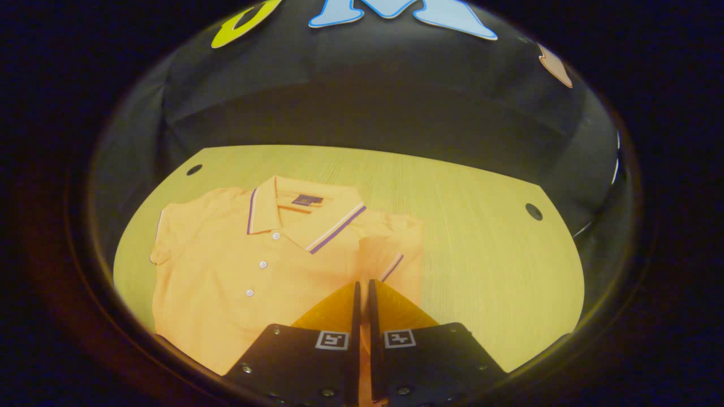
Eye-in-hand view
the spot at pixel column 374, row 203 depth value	0.265 m
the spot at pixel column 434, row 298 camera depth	0.162 m
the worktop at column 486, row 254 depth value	0.200 m
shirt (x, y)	column 237, row 265
